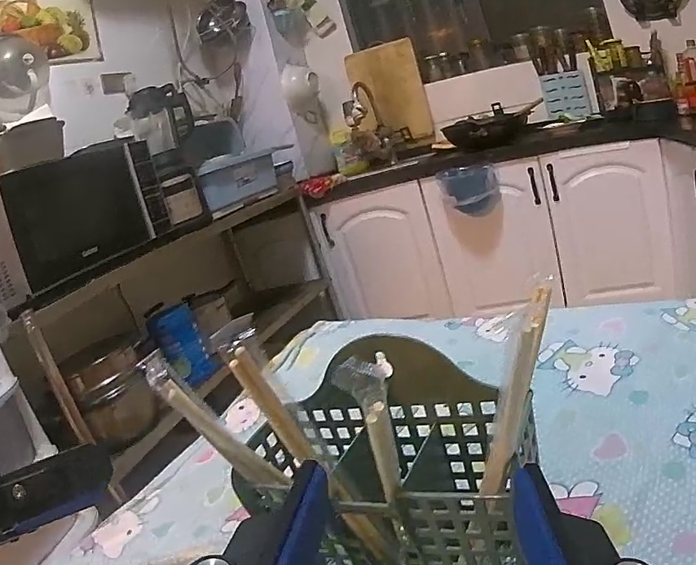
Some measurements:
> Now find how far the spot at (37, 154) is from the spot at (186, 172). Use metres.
0.477 m
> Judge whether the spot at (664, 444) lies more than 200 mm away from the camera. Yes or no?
yes
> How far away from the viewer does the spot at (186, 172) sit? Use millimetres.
1332 mm
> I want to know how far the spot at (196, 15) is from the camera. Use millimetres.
1886 mm
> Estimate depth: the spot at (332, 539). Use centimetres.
27.2 cm
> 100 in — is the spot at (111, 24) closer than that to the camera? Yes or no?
yes
